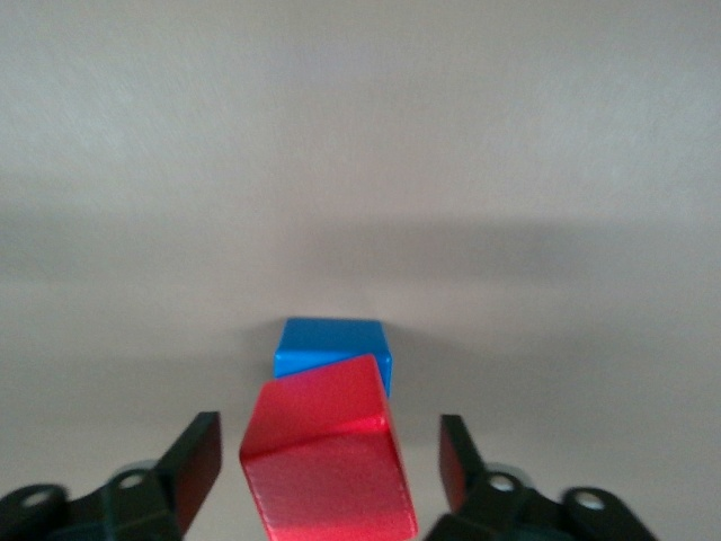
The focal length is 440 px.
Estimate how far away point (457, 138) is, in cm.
21.5
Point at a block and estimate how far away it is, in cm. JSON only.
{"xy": [321, 464], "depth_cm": 13.9}
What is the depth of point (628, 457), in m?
0.261
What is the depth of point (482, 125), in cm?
21.5
